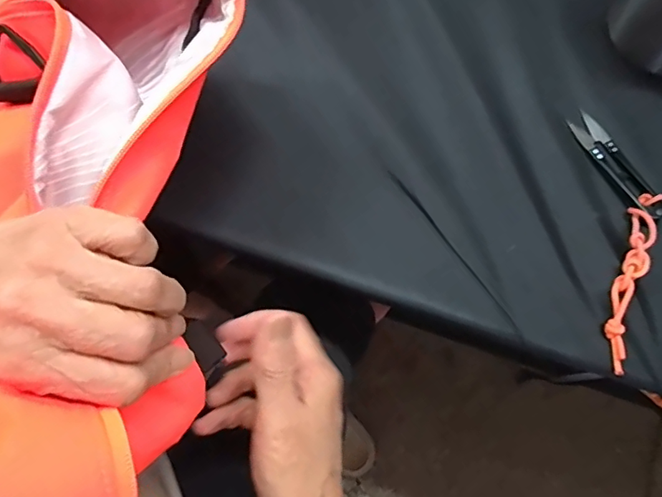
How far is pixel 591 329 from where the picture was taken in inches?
12.39

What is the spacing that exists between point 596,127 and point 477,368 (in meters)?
0.77

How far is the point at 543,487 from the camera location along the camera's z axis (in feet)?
3.15

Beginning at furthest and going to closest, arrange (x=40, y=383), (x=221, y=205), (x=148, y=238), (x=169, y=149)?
1. (x=221, y=205)
2. (x=169, y=149)
3. (x=148, y=238)
4. (x=40, y=383)

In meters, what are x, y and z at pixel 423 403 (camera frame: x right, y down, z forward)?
(0.202, 0.336, 1.019)

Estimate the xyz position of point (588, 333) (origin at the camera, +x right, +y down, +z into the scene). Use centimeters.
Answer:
(17.8, 5.9, 31.5)

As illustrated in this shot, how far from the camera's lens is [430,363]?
3.394ft

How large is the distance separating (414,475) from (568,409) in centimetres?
35.0

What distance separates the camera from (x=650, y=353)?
1.012 ft

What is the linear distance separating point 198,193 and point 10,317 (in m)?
0.18

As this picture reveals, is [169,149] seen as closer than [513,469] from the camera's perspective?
Yes

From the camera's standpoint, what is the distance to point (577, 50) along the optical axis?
40.4cm

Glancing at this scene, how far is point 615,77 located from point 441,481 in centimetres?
86.3

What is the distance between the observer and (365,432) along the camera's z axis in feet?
3.21

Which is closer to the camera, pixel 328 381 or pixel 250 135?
pixel 328 381

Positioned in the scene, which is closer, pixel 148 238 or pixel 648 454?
pixel 148 238

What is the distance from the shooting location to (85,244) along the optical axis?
0.712 feet

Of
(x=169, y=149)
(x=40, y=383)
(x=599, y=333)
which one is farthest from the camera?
(x=599, y=333)

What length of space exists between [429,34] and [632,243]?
0.29 meters

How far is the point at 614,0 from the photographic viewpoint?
0.37m

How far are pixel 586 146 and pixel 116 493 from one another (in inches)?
14.47

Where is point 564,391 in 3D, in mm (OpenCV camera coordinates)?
(495, 303, 971)

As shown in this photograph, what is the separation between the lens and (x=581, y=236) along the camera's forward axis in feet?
1.12
